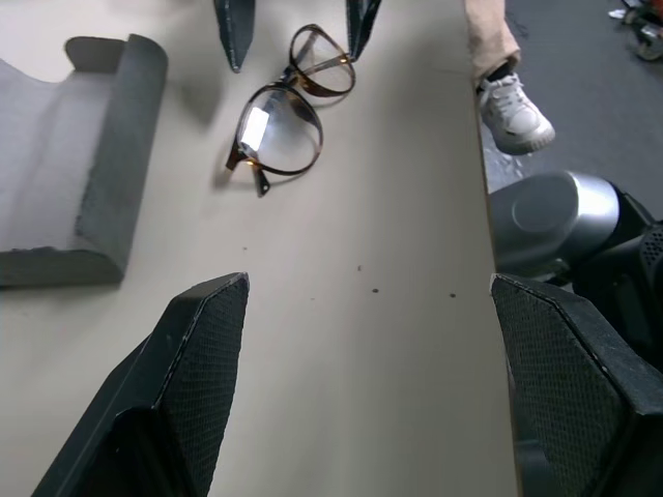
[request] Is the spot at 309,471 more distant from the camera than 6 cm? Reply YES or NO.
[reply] YES
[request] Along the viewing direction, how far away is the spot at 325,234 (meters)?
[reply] Maybe 0.204 m.
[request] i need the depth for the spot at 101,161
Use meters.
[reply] That's 0.187 m.
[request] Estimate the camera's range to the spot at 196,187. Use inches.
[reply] 8.6 in.
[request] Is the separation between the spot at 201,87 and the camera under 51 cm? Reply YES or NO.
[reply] YES
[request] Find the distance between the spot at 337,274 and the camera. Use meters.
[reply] 0.192 m or so.
